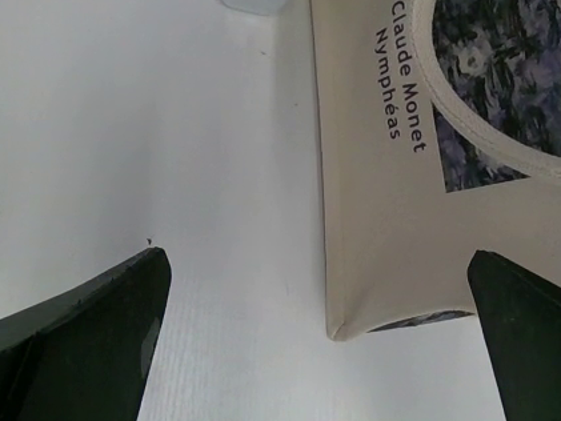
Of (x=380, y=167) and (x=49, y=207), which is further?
(x=380, y=167)

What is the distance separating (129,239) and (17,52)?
0.413ft

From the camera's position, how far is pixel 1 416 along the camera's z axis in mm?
77

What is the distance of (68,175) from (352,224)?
185 mm

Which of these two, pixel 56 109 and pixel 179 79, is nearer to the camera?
pixel 56 109

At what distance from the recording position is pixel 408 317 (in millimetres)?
318

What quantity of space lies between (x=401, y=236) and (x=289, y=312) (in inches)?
3.78

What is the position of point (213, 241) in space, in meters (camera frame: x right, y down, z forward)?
(-0.043, 0.020, 0.348)

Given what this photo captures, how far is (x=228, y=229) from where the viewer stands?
0.353 meters

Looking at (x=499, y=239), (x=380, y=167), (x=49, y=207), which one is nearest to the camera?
(x=499, y=239)

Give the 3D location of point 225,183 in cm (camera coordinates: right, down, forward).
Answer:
(-3.6, -1.9, 35.6)

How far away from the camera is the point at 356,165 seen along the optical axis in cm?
36.7

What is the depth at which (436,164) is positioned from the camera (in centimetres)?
31.7

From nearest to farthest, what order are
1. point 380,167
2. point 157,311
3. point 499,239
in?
point 157,311 → point 499,239 → point 380,167

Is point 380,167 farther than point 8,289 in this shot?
Yes

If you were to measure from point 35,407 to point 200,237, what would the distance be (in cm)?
25.9

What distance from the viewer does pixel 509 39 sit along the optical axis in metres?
0.278

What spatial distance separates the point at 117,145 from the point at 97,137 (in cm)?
1.2

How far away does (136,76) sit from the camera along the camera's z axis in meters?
0.341

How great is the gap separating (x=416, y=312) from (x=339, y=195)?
109 millimetres

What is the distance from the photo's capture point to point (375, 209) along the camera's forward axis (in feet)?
1.147

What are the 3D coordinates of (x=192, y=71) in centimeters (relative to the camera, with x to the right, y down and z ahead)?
(-5.9, -9.5, 35.7)

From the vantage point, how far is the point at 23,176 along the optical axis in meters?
0.306
